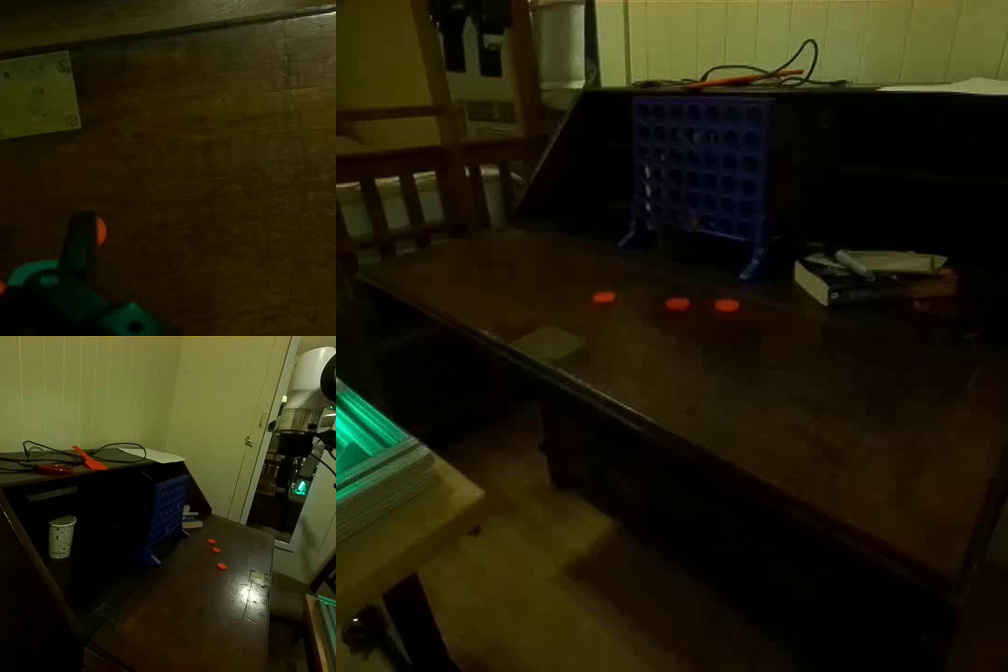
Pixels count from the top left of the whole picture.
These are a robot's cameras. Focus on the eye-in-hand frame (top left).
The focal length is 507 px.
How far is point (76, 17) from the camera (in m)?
1.086
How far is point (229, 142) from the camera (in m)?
0.447
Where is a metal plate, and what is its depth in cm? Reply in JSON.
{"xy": [28, 95], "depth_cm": 42.9}
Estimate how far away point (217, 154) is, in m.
0.448
